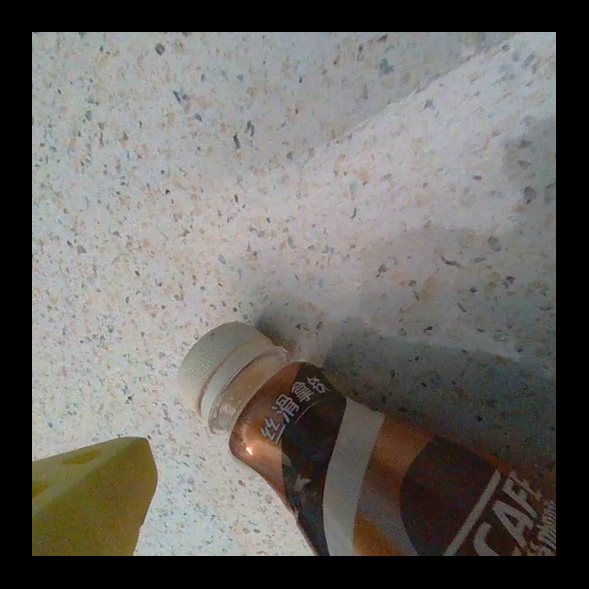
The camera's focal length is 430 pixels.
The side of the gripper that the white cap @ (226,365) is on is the left.
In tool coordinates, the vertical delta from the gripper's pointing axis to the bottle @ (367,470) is 0.010 m down.
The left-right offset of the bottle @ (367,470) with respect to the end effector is 0.001 m right.
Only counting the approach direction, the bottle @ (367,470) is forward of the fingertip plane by 0.005 m.
